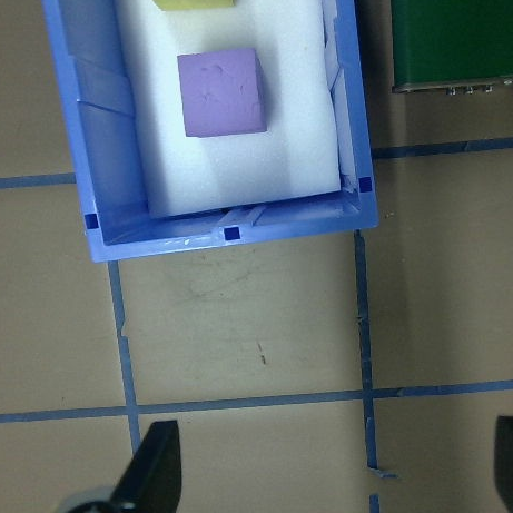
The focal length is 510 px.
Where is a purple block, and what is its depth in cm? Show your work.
Pixel: (222, 92)
Opposite edges: (218, 52), (226, 134)
Apparent size = √((226 - 218)² + (134 - 52)²) = 82 px
Physical size ≈ 6.1 cm
Depth = focal length × physical size / apparent size = 510 × 6.1 / 82 = 37.9 cm
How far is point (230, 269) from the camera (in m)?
0.510
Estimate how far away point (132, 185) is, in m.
0.433
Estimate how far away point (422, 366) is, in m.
0.524
